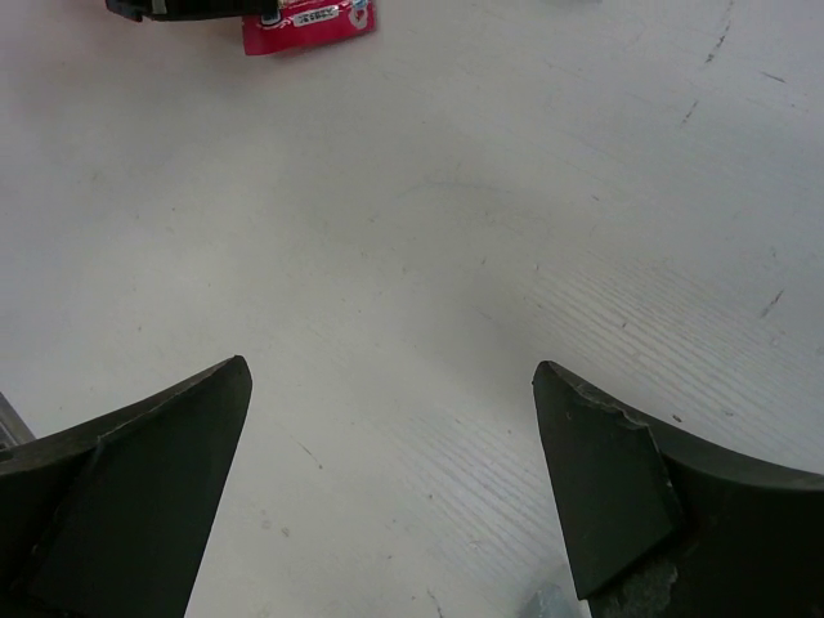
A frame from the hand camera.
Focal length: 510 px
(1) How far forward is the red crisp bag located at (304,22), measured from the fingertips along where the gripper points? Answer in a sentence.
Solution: The along-axis distance from the fingertips to the red crisp bag located at (304,22) works out to 10.8 in.
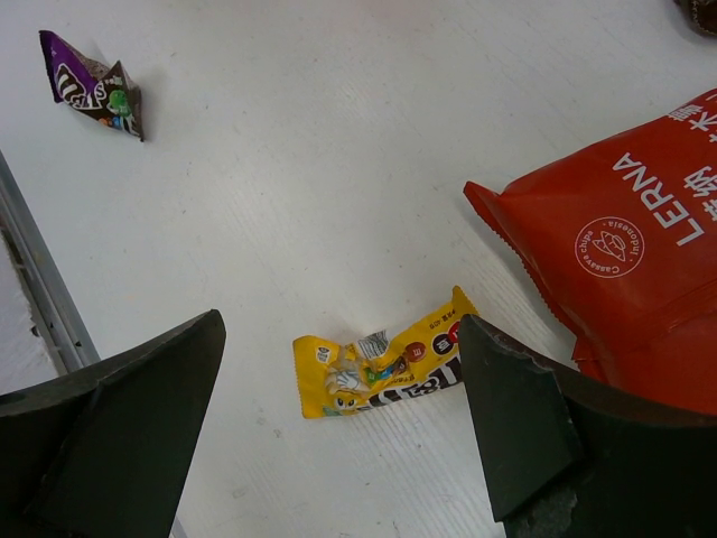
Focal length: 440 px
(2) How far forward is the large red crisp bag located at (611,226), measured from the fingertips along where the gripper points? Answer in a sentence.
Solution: The along-axis distance from the fingertips to the large red crisp bag located at (611,226) works out to 2.0 in.
